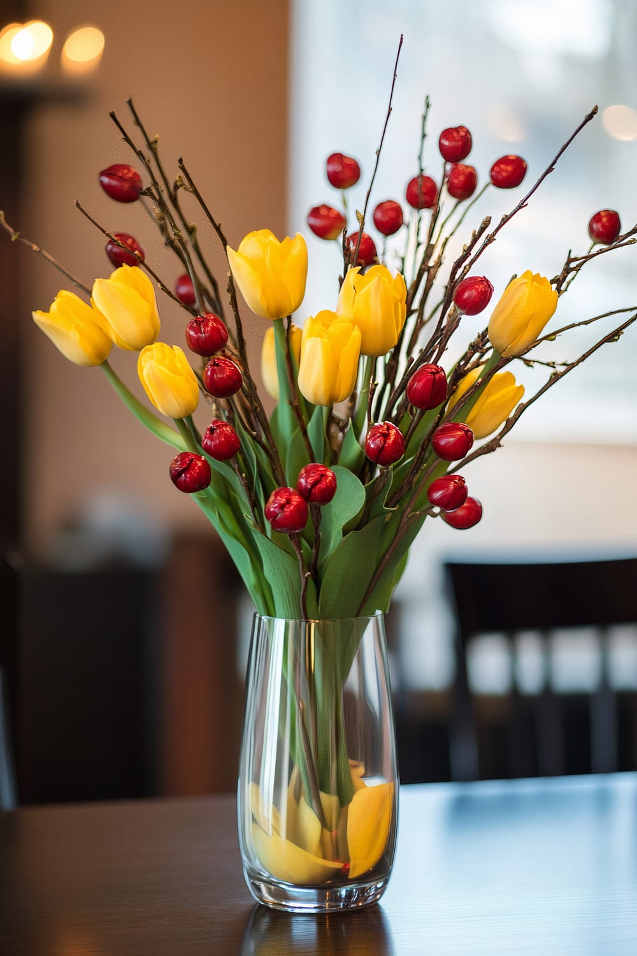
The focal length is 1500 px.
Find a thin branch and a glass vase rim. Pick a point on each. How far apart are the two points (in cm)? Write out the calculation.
Thin branch: pixel (378, 156), depth ≈ 115.2 cm
Glass vase rim: pixel (319, 619), depth ≈ 117.6 cm
Difference in the image plane ≈ 36.1 cm
Depth difference = 117.6 - 115.2 = 2.4 cm
Total distance = sqrt(difference in the image plane^2 + depth difference^2) = sqrt(36.1^2 + 2.4^2) = 36.2 cm
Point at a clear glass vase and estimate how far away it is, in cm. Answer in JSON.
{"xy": [318, 766], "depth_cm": 115.6}
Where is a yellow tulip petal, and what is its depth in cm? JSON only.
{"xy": [369, 826], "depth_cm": 116.4}
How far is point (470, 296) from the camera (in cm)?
113.1
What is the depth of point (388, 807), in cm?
117.9
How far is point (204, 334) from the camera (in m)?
1.097
